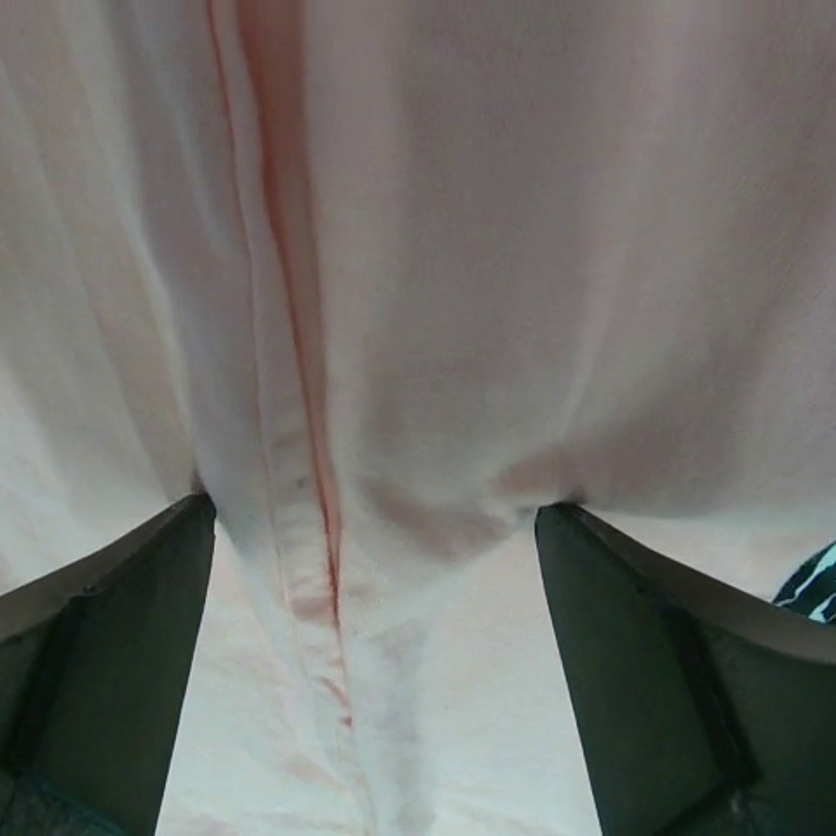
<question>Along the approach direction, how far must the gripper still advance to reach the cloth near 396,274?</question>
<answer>0.7 centimetres</answer>
